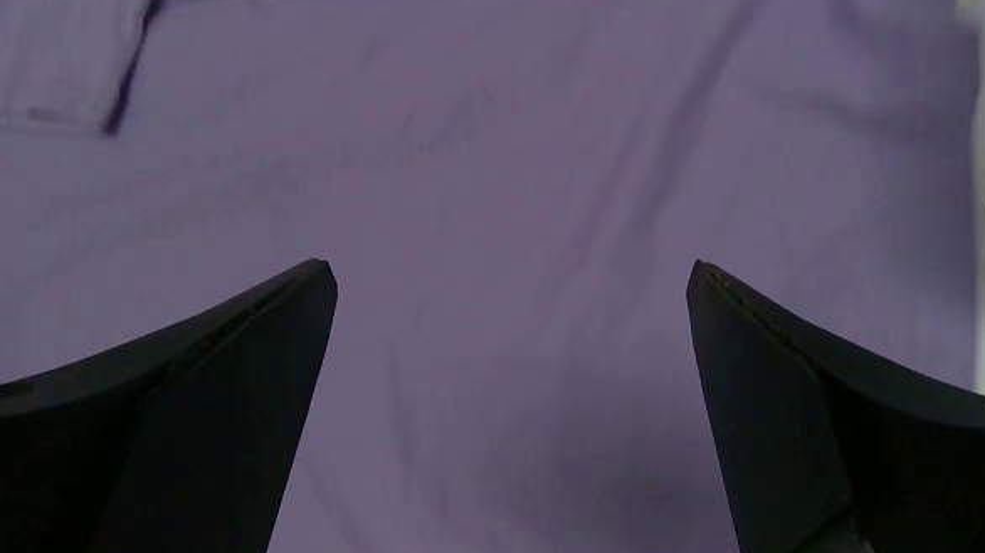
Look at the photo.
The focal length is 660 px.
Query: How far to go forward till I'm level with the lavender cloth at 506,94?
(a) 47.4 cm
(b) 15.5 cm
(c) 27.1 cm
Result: b
